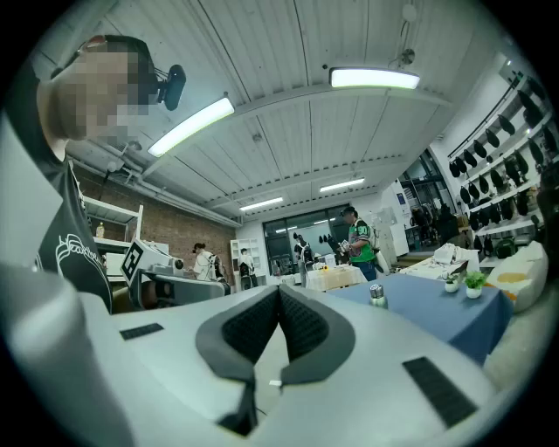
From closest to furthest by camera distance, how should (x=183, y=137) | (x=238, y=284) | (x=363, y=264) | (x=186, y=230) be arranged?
(x=183, y=137)
(x=363, y=264)
(x=186, y=230)
(x=238, y=284)

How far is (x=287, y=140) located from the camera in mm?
2012

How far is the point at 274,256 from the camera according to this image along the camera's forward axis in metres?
4.801

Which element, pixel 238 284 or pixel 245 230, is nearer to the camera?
pixel 238 284

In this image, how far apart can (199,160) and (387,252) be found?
5.412 metres

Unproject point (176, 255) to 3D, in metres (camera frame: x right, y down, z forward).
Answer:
(-2.236, 0.764, 2.422)

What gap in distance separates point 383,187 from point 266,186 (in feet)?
13.688

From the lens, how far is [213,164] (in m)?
2.206

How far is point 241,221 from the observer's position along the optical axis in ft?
16.250

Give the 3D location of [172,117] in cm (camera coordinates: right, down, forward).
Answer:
(-135.2, -131.6, 113.5)

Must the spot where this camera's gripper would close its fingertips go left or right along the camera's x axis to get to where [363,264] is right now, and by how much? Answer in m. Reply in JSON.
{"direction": "right", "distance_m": 1.248}

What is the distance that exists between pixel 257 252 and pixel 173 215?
2.956m

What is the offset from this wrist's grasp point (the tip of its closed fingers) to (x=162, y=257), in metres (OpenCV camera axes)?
(-0.188, 0.008, 0.067)

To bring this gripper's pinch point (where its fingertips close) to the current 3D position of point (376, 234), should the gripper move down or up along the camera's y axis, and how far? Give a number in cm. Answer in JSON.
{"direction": "down", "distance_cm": 16.0}

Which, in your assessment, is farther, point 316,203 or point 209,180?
point 316,203

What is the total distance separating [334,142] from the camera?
214.0cm

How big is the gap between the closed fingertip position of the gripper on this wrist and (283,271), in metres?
4.845

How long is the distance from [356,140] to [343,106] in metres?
0.907

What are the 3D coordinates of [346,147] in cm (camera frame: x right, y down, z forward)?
(134.9, -147.1, 226.5)

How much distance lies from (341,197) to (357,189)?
659 mm

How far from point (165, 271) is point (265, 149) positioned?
2.379 m

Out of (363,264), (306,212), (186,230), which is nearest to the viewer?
(363,264)

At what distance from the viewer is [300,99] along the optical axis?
1.132 meters

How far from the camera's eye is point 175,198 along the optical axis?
2.276 meters

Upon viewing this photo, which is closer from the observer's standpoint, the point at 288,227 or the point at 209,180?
the point at 209,180

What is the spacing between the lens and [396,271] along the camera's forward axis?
250.3cm

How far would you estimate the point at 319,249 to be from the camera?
15.389 feet
